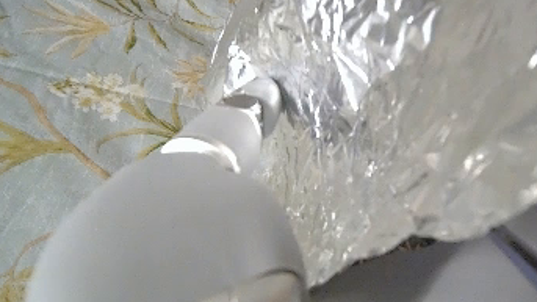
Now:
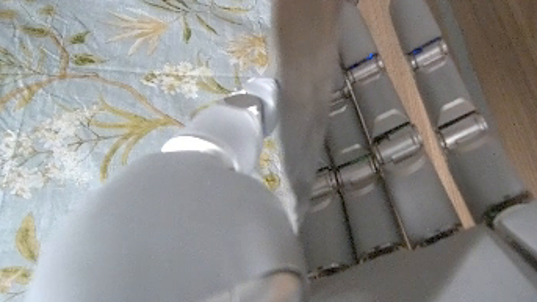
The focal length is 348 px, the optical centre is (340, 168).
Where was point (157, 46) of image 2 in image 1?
[87, 49]
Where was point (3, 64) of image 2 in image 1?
out of view
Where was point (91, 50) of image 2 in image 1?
out of view
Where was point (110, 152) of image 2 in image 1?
out of view
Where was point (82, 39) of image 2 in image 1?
out of view
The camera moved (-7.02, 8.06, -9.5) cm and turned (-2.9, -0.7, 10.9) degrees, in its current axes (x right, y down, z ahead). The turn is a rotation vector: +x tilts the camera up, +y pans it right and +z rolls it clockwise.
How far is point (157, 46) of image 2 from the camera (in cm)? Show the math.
Match in image 1: (87, 49)
Lens distortion: small, but non-square pixels can throw off triangulation
Estimated depth ≈ 58.2 cm
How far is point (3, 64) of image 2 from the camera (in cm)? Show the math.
Match in image 1: out of view, so can't triangulate
Estimated depth ≈ 48.1 cm
